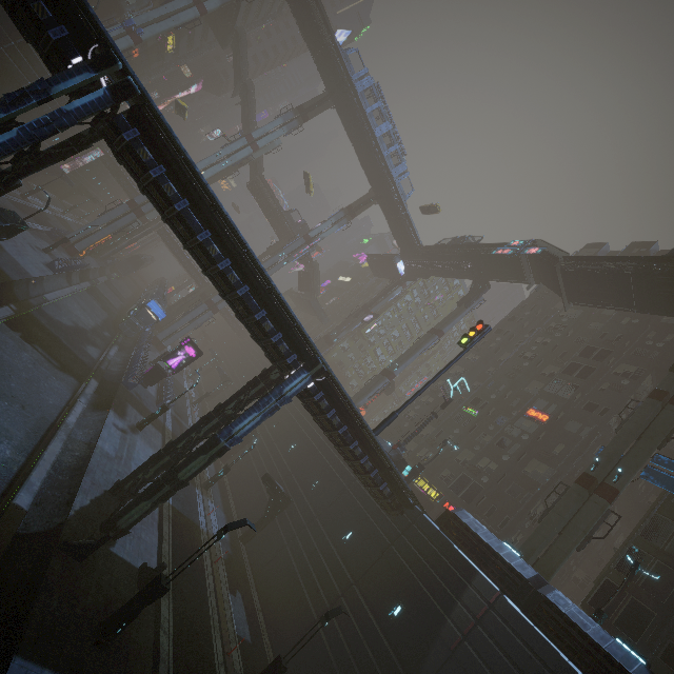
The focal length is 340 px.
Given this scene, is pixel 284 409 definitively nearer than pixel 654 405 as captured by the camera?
No

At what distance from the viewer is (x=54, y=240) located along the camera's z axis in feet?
130

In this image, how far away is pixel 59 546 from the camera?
475 inches

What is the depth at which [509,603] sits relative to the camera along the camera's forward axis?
1620 centimetres

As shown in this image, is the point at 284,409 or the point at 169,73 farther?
the point at 169,73

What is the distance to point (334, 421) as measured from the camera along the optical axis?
18.4m

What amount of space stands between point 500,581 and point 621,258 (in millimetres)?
27712

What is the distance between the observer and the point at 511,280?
43.7 metres

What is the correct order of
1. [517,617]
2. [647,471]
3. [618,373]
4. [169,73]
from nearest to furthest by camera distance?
[517,617], [647,471], [618,373], [169,73]

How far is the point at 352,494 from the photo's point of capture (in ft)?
84.6

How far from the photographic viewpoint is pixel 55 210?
52469 mm

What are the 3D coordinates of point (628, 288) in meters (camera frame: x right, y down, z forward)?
(25.37, -4.27, 29.36)

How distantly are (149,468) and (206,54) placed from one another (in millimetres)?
94097

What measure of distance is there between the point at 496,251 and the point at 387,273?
97.1 ft

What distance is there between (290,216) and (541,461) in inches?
2151

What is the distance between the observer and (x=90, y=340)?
31516 mm

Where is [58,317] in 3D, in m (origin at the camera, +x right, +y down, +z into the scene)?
(-23.87, -1.67, 28.88)

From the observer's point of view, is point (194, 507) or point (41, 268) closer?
point (194, 507)

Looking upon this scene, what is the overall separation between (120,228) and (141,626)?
43712 mm

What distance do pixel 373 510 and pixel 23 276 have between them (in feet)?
102

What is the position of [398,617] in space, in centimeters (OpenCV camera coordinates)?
(332, 1512, 1816)

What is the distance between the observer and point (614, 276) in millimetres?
29672

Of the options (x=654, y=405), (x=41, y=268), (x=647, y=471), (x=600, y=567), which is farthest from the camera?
(x=600, y=567)
